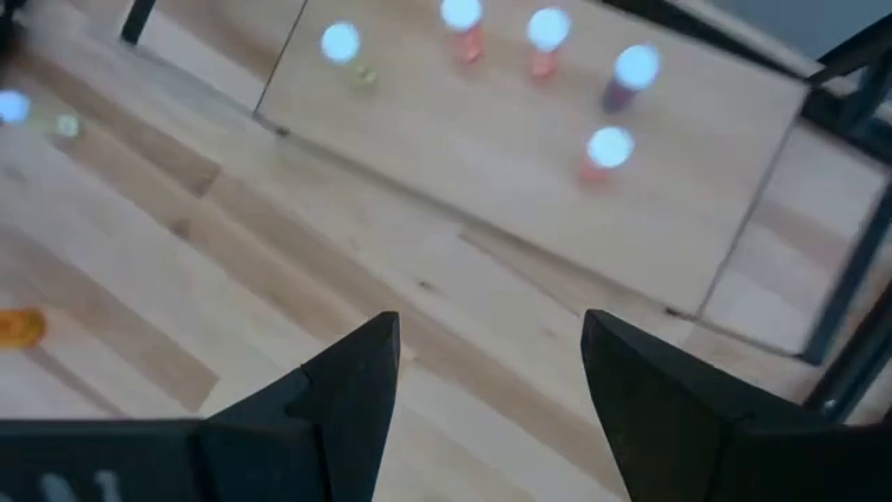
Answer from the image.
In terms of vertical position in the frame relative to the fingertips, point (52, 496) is further down.
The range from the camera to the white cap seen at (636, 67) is 12 inches.
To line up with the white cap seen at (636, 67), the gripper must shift right.
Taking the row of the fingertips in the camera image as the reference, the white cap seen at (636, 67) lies above it.
